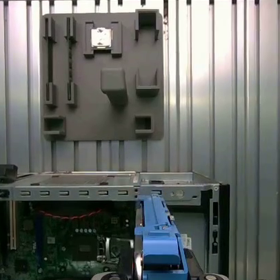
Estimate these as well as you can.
> The grey holder plate near column 102, row 77 — how wide is it in reality? Answer in a sentence.
I'd estimate 21 cm.
